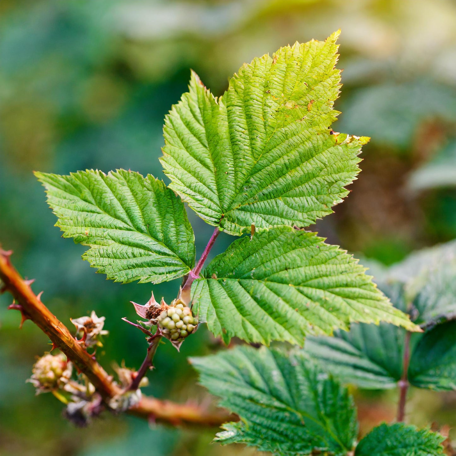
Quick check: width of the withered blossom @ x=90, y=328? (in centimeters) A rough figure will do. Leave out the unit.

1

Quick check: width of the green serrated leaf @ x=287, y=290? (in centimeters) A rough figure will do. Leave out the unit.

3

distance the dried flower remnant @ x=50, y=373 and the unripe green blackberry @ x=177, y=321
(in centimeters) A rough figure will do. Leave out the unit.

5

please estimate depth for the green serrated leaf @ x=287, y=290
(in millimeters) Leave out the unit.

176

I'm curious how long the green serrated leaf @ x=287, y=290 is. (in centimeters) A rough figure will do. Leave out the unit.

6

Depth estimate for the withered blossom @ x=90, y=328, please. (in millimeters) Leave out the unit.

185

